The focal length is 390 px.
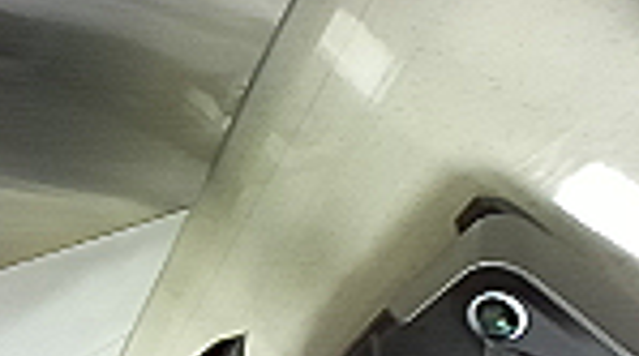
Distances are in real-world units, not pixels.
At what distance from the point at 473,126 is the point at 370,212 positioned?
0.805ft

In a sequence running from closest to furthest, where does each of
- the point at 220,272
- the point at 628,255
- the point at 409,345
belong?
1. the point at 409,345
2. the point at 628,255
3. the point at 220,272

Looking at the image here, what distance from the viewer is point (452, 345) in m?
0.458

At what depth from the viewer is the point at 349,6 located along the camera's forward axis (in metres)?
0.729

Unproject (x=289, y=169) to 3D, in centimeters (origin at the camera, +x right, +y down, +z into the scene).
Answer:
(-6.6, -1.9, 84.7)

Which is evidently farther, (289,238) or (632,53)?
(289,238)

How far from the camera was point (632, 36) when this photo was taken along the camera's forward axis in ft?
1.890

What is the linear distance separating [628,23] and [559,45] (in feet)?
0.275

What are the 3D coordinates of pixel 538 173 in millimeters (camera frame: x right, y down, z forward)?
(357, -7, 649)

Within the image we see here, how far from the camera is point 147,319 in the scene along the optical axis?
1.166 meters

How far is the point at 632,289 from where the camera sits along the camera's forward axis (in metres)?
0.607

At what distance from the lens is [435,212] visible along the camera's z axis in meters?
0.715

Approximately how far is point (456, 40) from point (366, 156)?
0.834 feet

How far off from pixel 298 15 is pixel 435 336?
62.4cm

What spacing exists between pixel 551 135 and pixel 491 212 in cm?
17.4

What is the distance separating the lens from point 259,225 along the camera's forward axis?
35.86 inches

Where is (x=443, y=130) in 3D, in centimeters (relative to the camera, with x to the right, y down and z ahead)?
(21.9, -8.3, 69.7)

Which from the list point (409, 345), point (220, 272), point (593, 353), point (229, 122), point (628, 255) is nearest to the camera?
point (593, 353)

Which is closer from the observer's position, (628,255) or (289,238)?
(628,255)

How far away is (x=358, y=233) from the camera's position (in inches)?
31.23

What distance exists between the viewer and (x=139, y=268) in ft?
2.843

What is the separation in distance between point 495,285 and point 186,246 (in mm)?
835

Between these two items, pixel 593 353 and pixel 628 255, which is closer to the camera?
pixel 593 353
